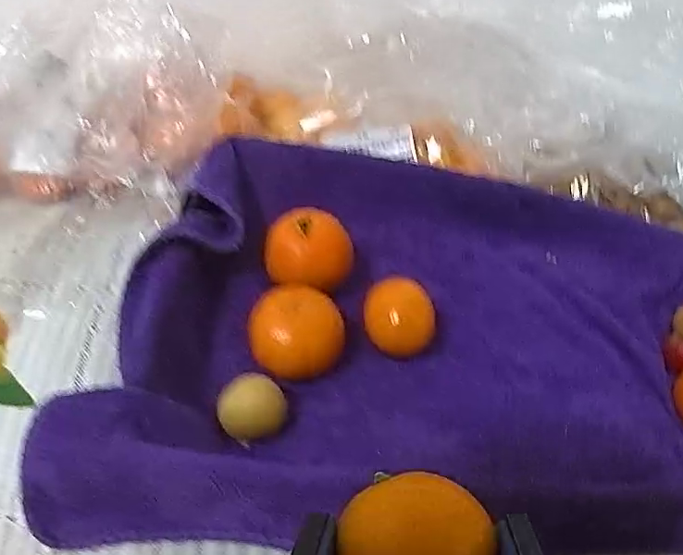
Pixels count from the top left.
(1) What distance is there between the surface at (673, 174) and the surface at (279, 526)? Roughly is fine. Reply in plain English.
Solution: It's about 314 mm.
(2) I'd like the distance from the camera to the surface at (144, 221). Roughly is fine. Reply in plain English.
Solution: Maybe 308 mm.
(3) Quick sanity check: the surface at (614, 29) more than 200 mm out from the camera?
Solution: Yes
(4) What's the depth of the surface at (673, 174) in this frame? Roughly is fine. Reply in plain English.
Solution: That's 320 mm.
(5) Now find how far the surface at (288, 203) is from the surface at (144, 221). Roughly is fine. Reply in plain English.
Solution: Around 82 mm, point to point.
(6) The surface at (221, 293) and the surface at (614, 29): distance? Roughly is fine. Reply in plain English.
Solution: I get 296 mm.
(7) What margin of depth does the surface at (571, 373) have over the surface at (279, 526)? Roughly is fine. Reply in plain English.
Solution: Looks like 88 mm.
